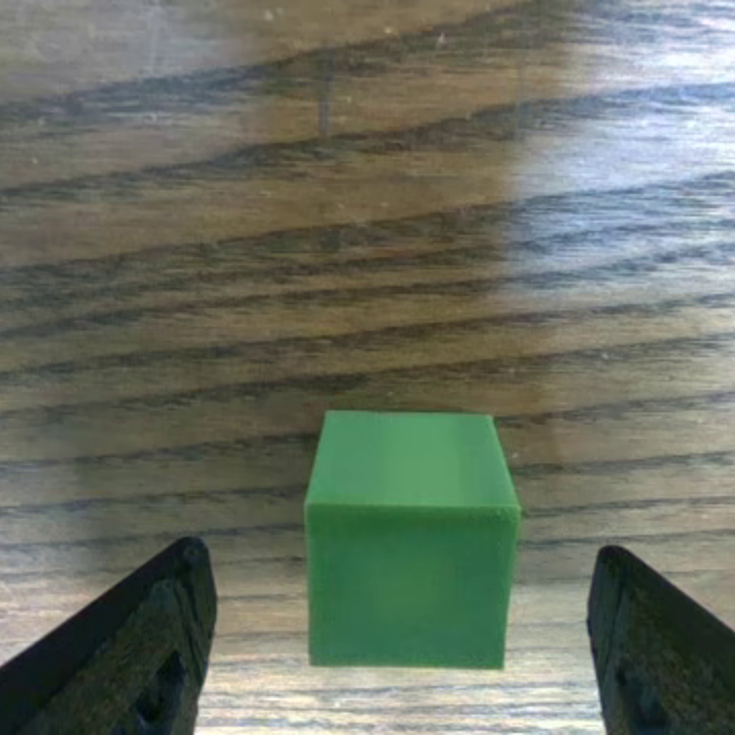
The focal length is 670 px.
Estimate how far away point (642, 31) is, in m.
0.084
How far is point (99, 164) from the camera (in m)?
0.090
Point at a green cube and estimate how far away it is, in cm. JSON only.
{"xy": [411, 503], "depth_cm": 8.1}
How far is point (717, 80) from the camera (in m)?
0.087
